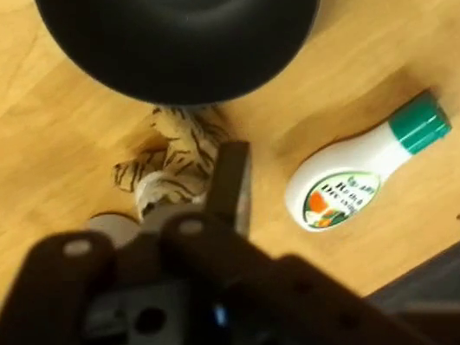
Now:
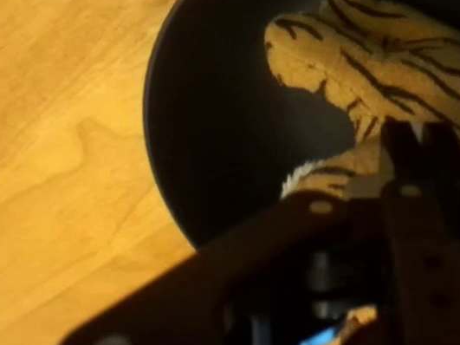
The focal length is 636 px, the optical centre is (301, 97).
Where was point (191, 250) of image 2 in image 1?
[69, 87]
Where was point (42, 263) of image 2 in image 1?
out of view
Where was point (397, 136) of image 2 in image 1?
on the gripper
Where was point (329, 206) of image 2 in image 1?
on the gripper
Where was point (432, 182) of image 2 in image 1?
on the gripper
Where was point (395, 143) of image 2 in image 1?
on the gripper
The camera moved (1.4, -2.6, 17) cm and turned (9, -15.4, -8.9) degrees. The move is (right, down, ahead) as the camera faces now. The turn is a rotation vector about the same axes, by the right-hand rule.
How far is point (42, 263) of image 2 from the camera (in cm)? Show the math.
Match in image 1: out of view, so can't triangulate
Estimated depth ≈ 37.8 cm
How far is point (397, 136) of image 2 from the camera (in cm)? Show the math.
Match in image 1: it moves with the camera, so can't triangulate
Estimated depth ≈ 15.7 cm
